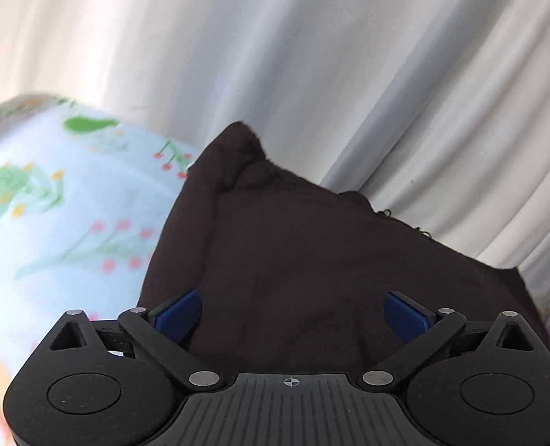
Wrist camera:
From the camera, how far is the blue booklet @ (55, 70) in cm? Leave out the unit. Not in the image.
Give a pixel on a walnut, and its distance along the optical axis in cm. Not in the image.
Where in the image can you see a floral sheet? (54, 207)
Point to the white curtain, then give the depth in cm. (329, 62), 38.3 cm
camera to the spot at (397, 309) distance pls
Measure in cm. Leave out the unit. 11.8
